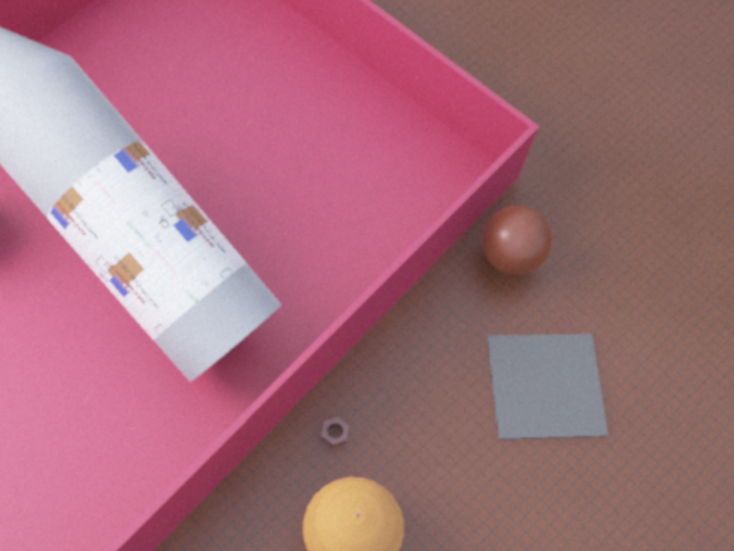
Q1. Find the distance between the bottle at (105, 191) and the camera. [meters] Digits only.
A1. 0.72

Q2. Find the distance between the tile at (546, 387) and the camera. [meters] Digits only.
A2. 0.82

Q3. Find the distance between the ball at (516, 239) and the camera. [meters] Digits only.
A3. 0.83

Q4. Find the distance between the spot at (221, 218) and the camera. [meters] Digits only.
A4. 0.87

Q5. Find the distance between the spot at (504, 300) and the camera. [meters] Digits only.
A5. 0.86

